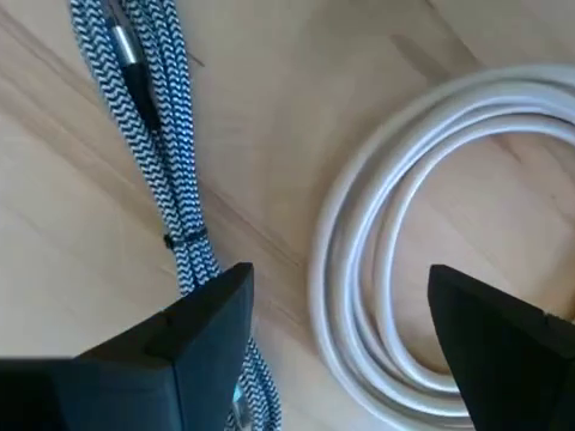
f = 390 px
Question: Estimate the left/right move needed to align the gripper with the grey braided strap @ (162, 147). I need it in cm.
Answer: 5.2cm left

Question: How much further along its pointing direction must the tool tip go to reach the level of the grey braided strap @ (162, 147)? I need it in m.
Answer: 0.014m

